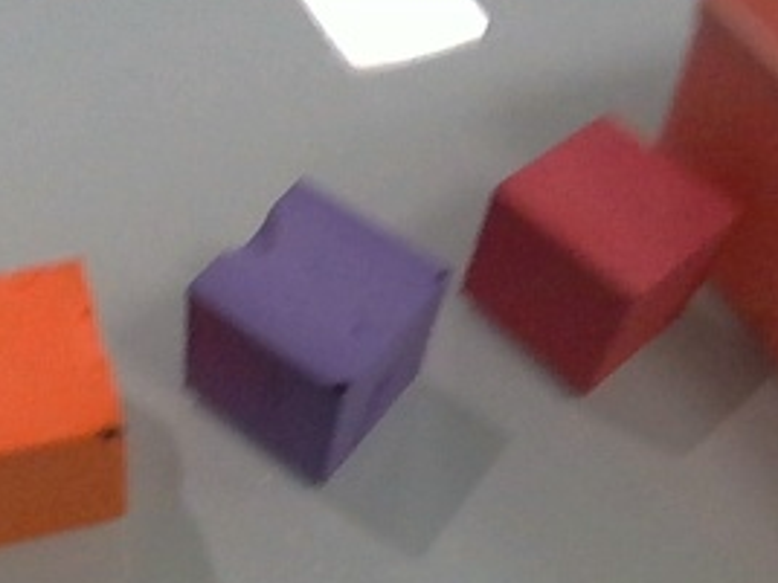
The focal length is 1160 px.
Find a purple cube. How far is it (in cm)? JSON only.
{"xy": [309, 317], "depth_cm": 34.1}
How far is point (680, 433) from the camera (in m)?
0.395
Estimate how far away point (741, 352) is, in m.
0.415
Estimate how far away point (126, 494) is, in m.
0.372
